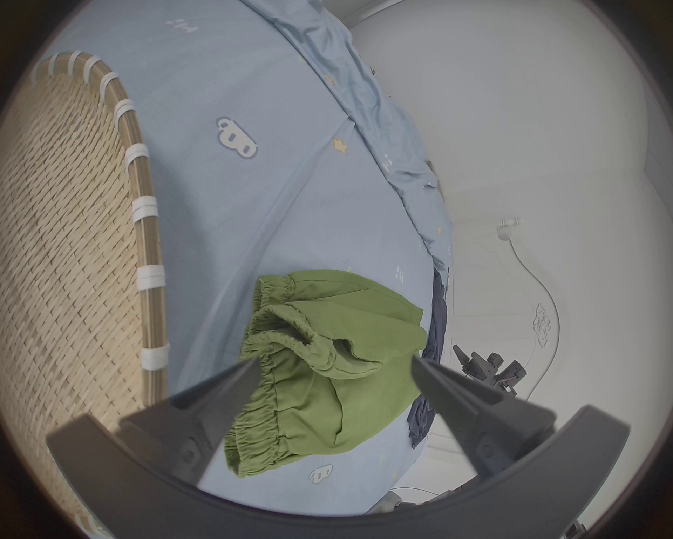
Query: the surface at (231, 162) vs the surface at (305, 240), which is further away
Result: The surface at (305, 240).
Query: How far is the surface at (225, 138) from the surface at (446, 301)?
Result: 121.5 cm.
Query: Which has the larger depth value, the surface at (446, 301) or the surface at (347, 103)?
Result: The surface at (446, 301).
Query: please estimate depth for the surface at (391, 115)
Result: 36.7 cm.
